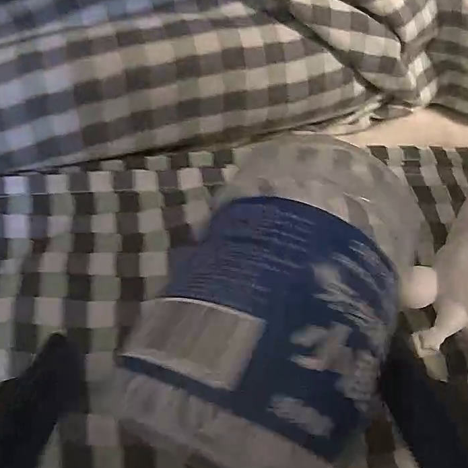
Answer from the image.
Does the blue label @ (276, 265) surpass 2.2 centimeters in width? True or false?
True.
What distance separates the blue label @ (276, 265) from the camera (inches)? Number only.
3.3
